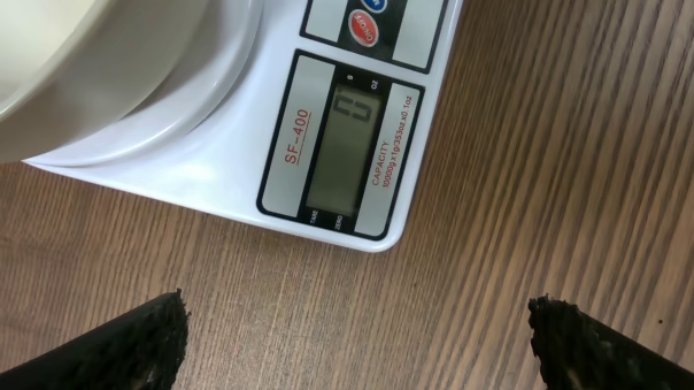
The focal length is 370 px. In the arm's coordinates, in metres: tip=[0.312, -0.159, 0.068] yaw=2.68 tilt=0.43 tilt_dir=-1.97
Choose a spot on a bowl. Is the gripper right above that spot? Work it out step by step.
Bowl: at (98, 29)
Spot straight below the gripper: (370, 258)
Error right in the picture ~ -0.050 m
Error up in the picture ~ 0.063 m
Picture right, in the arm's axes = (cos(yaw), sin(yaw)) = (cos(2.68), sin(2.68)) = (-0.895, 0.445)
Picture up, in the arm's axes = (-sin(yaw), cos(yaw)) = (-0.445, -0.895)
Move = error right * picture right + error up * picture up = -0.050 * (-0.895, 0.445) + 0.063 * (-0.445, -0.895) = (0.017, -0.079) m
New position = tip + move = (0.312, -0.159) + (0.017, -0.079) = (0.329, -0.238) m
Distance to move = sqrt(0.017**2 + (-0.079)**2) = 0.081 m
Lined up (within 0.02 m)? 0.081 >= 0.02, so no
